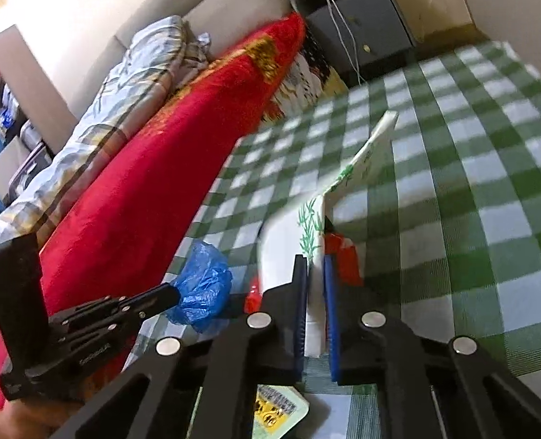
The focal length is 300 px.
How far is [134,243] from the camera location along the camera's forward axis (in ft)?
1.161

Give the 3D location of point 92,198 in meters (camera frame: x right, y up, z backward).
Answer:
(-0.288, 0.026, -0.411)

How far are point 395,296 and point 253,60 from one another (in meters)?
0.696

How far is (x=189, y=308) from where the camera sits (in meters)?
0.238

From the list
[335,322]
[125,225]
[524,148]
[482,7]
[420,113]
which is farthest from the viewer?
[482,7]

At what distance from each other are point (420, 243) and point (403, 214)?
0.033 metres

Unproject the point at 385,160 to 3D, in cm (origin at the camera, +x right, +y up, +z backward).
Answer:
(10.8, 5.6, -26.0)

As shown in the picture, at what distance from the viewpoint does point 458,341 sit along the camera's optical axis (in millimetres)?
64

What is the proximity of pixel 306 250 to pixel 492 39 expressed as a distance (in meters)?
1.232

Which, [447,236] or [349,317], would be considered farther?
[447,236]

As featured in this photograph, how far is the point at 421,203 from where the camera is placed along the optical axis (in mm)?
202

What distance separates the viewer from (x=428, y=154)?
22.8 cm

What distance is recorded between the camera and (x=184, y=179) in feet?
1.424

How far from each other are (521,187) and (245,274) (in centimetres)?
24.6

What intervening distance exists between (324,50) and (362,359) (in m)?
1.096

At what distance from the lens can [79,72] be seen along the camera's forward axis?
1679mm

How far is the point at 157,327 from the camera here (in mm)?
302

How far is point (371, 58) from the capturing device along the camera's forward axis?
0.906 m

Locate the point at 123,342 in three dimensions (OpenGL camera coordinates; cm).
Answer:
(-10.4, -8.6, -17.4)

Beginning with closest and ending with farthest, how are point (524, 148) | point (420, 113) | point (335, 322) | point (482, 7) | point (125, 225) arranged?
point (335, 322) → point (524, 148) → point (420, 113) → point (125, 225) → point (482, 7)

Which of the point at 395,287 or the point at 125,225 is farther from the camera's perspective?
the point at 125,225

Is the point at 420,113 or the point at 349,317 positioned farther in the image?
the point at 420,113

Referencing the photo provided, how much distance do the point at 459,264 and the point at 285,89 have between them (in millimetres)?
680
